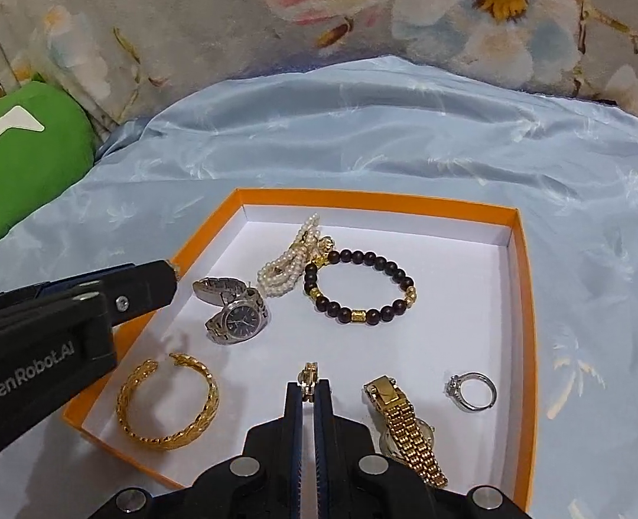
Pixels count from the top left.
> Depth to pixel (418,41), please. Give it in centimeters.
35.9 centimeters
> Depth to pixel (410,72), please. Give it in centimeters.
34.0 centimeters
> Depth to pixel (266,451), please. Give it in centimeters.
8.0 centimeters
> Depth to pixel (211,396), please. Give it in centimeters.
16.7 centimeters
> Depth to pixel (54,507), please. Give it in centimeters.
12.3 centimeters
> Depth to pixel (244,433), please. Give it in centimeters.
15.7 centimeters
